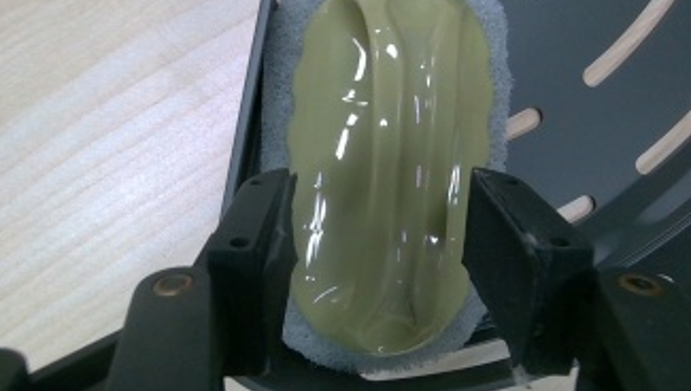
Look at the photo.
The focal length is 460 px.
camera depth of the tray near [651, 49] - 6.9 in
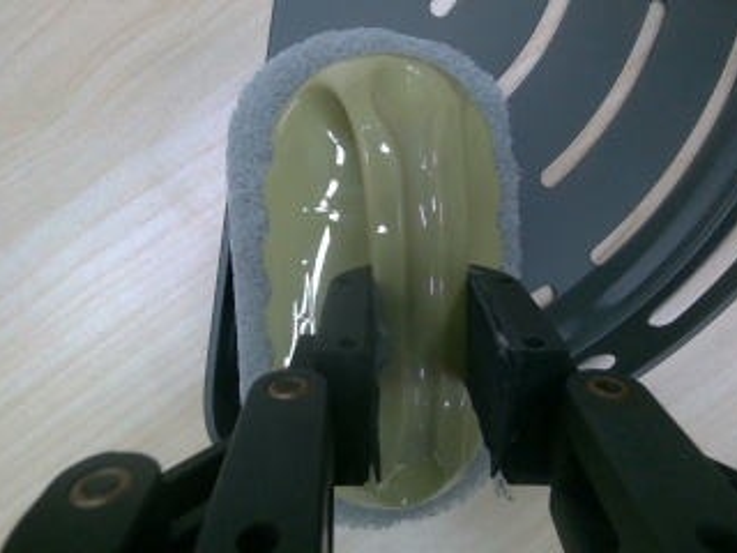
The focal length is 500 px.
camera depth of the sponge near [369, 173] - 3.8 in
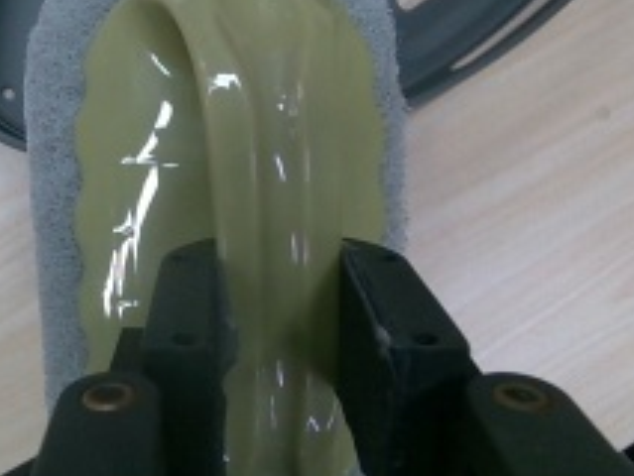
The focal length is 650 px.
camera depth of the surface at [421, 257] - 11.1 in
